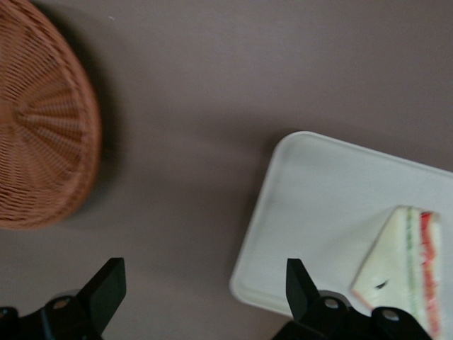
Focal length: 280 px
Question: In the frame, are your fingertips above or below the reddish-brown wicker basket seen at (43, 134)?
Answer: In the frame, the fingertips are below the reddish-brown wicker basket seen at (43, 134).

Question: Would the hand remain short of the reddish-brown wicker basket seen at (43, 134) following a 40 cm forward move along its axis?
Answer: no

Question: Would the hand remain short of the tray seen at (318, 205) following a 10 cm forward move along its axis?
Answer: yes

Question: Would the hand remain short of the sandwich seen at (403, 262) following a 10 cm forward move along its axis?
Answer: yes

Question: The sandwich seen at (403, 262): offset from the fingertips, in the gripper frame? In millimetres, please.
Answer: Move the gripper 250 mm right, 100 mm down and 189 mm forward.

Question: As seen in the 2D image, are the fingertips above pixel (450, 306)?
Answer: Yes.

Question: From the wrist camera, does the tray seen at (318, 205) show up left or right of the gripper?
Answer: My answer: right.

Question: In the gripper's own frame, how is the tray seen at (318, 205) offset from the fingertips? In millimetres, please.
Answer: The hand-frame displacement from the fingertips to the tray seen at (318, 205) is 131 mm right, 21 mm down and 191 mm forward.

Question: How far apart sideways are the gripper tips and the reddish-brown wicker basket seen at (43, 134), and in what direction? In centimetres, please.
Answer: About 22.6 cm left, I think.

